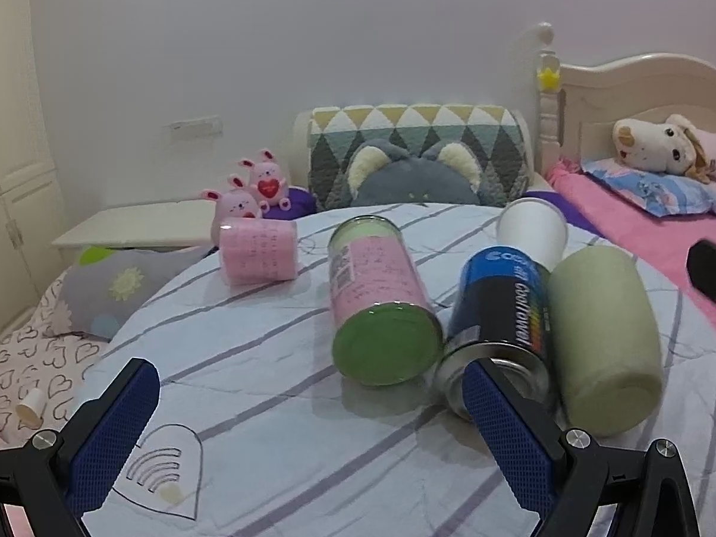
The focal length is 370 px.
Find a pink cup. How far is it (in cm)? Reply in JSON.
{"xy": [258, 251], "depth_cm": 32.2}
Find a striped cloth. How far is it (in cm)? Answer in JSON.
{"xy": [281, 496], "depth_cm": 15.4}
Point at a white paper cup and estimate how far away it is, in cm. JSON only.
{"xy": [532, 227], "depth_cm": 26.3}
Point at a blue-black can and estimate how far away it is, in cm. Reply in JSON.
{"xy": [499, 321], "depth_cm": 17.1}
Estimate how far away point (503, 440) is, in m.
0.078
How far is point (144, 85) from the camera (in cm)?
128.7
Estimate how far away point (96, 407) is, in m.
0.077
